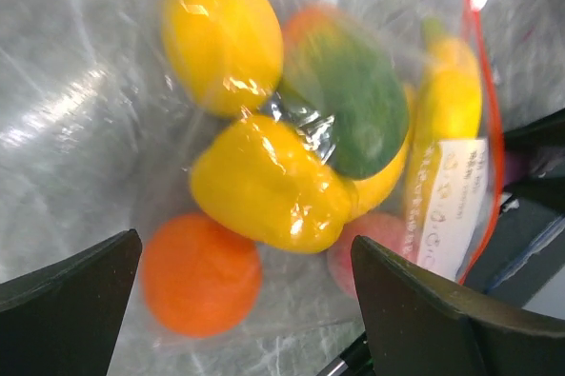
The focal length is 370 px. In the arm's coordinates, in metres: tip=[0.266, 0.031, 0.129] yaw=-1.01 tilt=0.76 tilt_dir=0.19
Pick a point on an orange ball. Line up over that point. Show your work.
Orange ball: at (201, 276)
Where the gripper would land: (211, 208)
Error right in the picture ~ -0.008 m
Error up in the picture ~ -0.036 m
Picture right, in the arm's axes = (cos(yaw), sin(yaw)) = (cos(-1.01), sin(-1.01)) = (0.532, -0.847)
Picture up, in the arm's axes = (-sin(yaw), cos(yaw)) = (0.847, 0.532)
Move = error right * picture right + error up * picture up = -0.008 * (0.532, -0.847) + (-0.036) * (0.847, 0.532) = (-0.035, -0.012) m
Goal = tip + move = (0.266, 0.031) + (-0.035, -0.012) = (0.231, 0.019) m
Length of the move = sqrt((-0.035)**2 + (-0.012)**2) = 0.037 m
Already lined up (within 0.02 m)? 0.037 >= 0.02, so no
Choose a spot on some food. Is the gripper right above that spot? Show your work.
Food: at (271, 187)
Where the gripper would land: (211, 208)
Error right in the picture ~ 0.029 m
Error up in the picture ~ 0.014 m
Picture right, in the arm's axes = (cos(yaw), sin(yaw)) = (cos(-1.01), sin(-1.01)) = (0.532, -0.847)
Picture up, in the arm's axes = (-sin(yaw), cos(yaw)) = (0.847, 0.532)
Move = error right * picture right + error up * picture up = 0.029 * (0.532, -0.847) + 0.014 * (0.847, 0.532) = (0.027, -0.017) m
Goal = tip + move = (0.266, 0.031) + (0.027, -0.017) = (0.293, 0.014) m
Length of the move = sqrt(0.027**2 + (-0.017)**2) = 0.032 m
Lined up (within 0.02 m)? 0.032 >= 0.02, so no
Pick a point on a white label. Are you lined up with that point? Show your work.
White label: at (455, 205)
Where the gripper would land: (211, 208)
Error right in the picture ~ 0.157 m
Error up in the picture ~ -0.003 m
Picture right, in the arm's axes = (cos(yaw), sin(yaw)) = (cos(-1.01), sin(-1.01)) = (0.532, -0.847)
Picture up, in the arm's axes = (-sin(yaw), cos(yaw)) = (0.847, 0.532)
Move = error right * picture right + error up * picture up = 0.157 * (0.532, -0.847) + (-0.003) * (0.847, 0.532) = (0.081, -0.135) m
Goal = tip + move = (0.266, 0.031) + (0.081, -0.135) = (0.347, -0.104) m
Length of the move = sqrt(0.081**2 + (-0.135)**2) = 0.157 m
Lined up (within 0.02 m)? 0.157 >= 0.02, so no
